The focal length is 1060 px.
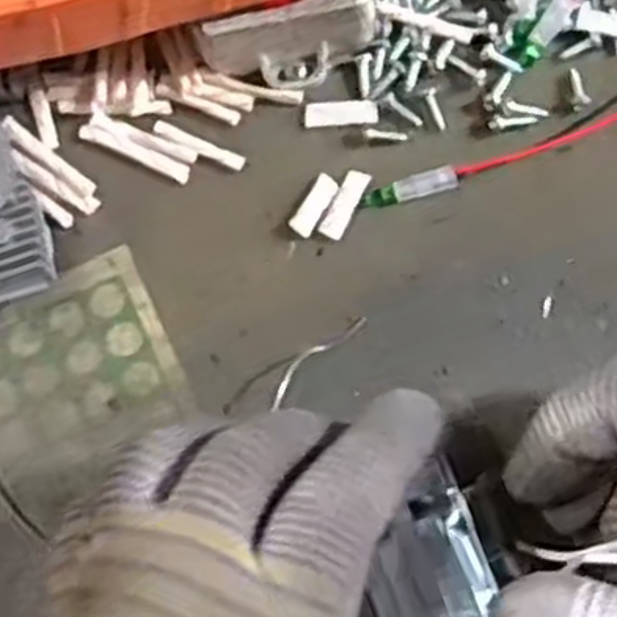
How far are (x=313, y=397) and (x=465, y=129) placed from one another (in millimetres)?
94

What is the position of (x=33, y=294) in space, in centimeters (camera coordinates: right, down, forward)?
(-7.9, -0.4, 30.8)

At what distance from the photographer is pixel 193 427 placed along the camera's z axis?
25.3cm

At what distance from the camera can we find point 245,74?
32.3cm

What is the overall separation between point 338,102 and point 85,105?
0.256 ft

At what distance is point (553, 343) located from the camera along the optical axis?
0.305 meters

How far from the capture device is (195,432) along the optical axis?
25.2 centimetres

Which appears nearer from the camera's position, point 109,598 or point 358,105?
point 109,598

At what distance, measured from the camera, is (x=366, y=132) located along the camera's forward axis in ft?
1.050

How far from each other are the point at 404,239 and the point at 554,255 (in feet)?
0.148

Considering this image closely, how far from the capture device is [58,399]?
1.017 feet

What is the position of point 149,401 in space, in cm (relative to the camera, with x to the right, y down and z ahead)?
(-4.5, 2.6, 30.9)

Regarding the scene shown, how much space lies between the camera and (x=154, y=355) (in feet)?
1.024

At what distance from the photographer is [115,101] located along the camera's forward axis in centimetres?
32.3

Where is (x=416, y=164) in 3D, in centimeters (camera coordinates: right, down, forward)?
(3.3, -4.4, 31.6)

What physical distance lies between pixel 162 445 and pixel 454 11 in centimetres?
16.6

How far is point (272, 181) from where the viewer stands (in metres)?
0.321

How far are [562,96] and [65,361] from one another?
0.170 meters

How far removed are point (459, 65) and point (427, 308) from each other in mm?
77
